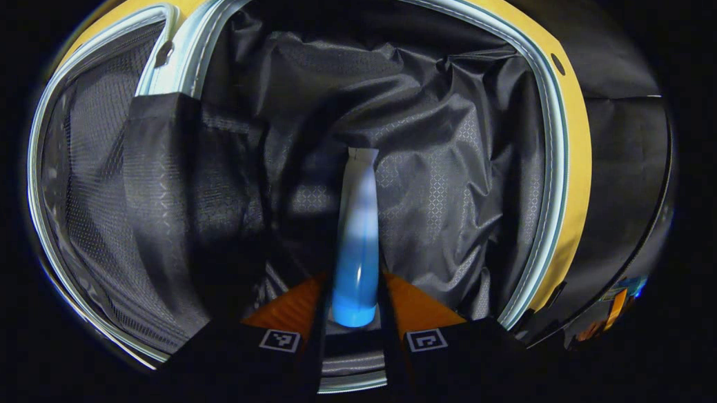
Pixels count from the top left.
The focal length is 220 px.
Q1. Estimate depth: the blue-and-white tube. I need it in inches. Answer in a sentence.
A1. The estimated depth of the blue-and-white tube from the camera is 4.5 inches.

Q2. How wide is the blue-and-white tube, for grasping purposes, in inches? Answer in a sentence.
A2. The real width of the blue-and-white tube is roughly 0.9 inches.

